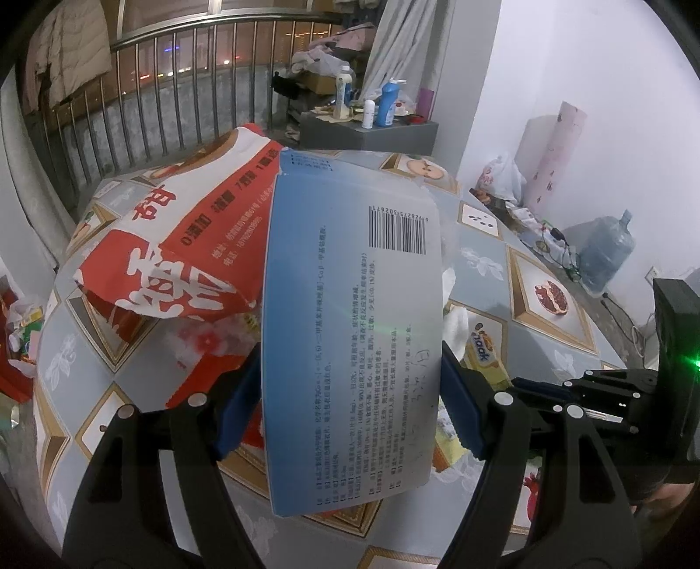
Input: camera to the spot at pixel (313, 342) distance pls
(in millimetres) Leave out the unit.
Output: 82
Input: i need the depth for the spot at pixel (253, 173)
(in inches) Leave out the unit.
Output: 5.6
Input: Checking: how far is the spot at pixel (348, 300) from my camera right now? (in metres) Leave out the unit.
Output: 0.088
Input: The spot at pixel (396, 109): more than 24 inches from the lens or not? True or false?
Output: True.
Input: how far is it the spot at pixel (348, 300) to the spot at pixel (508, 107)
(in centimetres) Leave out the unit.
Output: 158.1
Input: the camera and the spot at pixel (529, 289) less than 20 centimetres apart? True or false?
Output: False.
